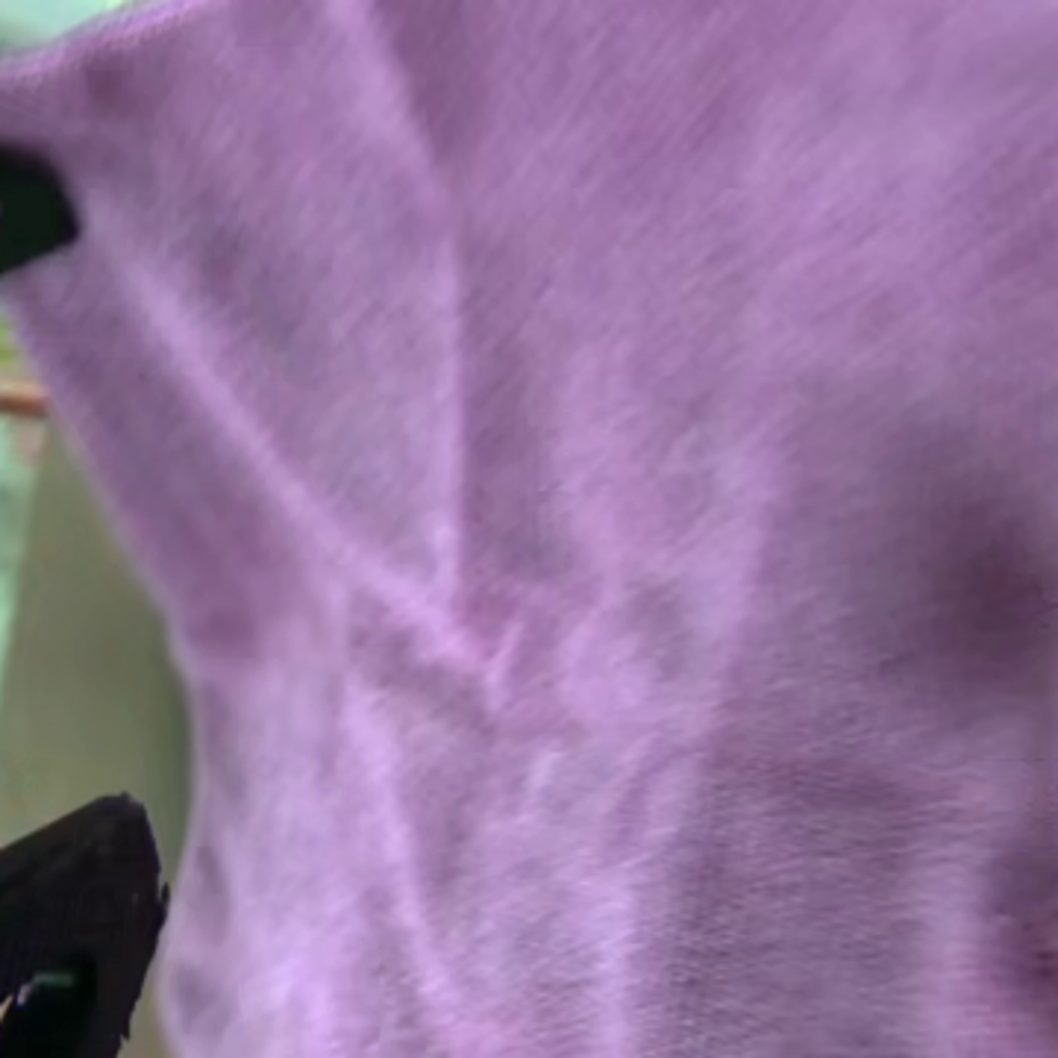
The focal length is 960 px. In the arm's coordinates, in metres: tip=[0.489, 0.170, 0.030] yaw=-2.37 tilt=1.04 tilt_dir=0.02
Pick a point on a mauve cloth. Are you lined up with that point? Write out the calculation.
Mauve cloth: pixel (677, 362)
Spot straight below the gripper: (842, 846)
Offset right in the image ≈ -0.031 m
Offset up in the image ≈ 0.074 m
Image right, in the arm's axes = (cos(yaw), sin(yaw)) = (cos(-2.37), sin(-2.37)) = (-0.717, -0.697)
Image up, in the arm's axes = (-sin(yaw), cos(yaw)) = (0.697, -0.717)
Move = offset right * image right + offset up * image up = -0.031 * (-0.717, -0.697) + 0.074 * (0.697, -0.717) = (0.074, -0.031) m
New position = tip + move = (0.489, 0.170) + (0.074, -0.031) = (0.563, 0.139) m
Length of the move = sqrt(0.074^2 + (-0.031)^2) = 0.080 m
Lined up (within 0.02 m)? 0.080 >= 0.02, so no
